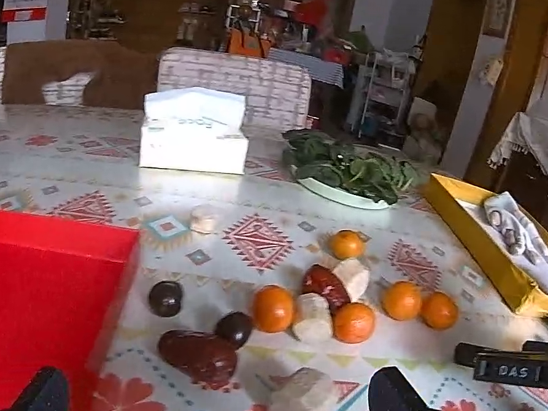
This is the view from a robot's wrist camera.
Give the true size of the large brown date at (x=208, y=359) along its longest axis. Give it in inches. 1.9 in
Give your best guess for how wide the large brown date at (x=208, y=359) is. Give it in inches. 1.1 in
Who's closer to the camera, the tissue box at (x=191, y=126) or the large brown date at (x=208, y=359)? the large brown date
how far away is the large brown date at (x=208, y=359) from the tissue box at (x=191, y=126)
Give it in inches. 13.0 in
